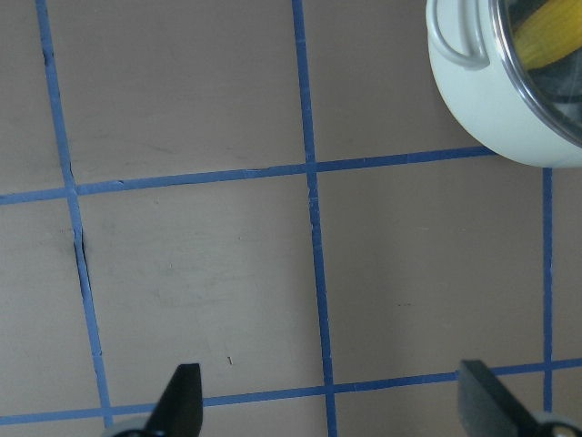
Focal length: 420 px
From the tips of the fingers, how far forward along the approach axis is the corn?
189 mm.

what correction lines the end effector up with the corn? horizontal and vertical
Right 190 mm; up 185 mm.

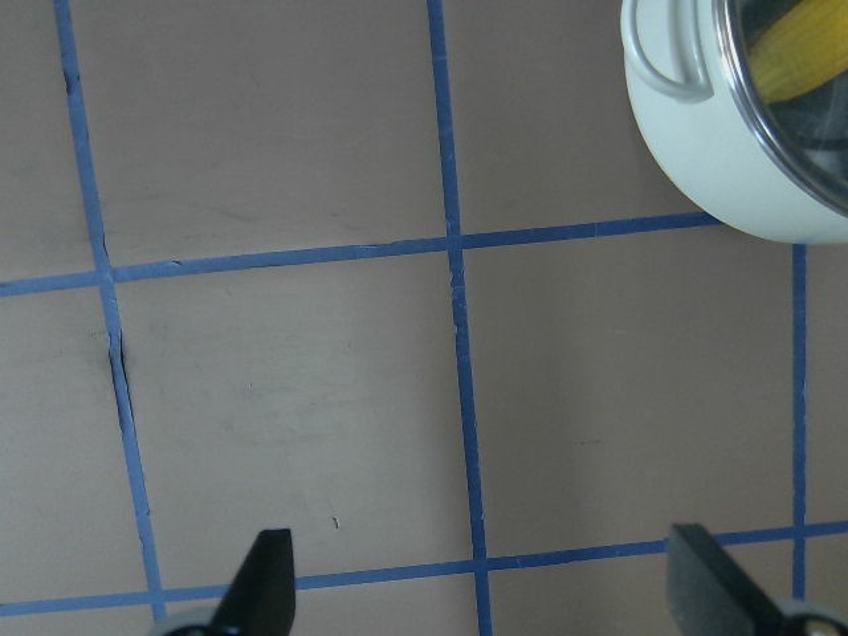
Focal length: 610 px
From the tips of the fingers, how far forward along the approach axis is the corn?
188 mm.

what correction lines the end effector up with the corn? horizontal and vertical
Right 189 mm; up 183 mm.

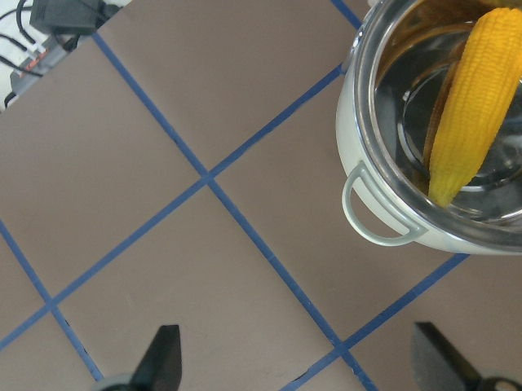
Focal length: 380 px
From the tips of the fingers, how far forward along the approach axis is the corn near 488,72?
175 mm.

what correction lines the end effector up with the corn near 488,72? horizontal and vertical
Right 179 mm; up 146 mm.

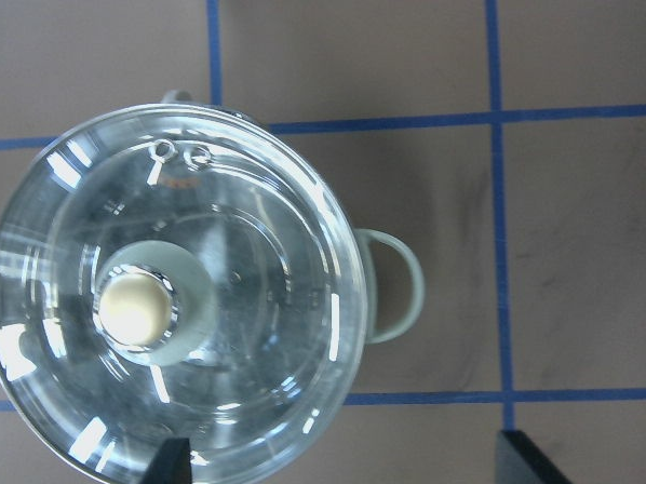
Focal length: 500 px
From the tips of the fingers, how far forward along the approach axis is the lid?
128 mm.

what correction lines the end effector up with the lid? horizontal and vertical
Left 84 mm; up 33 mm.

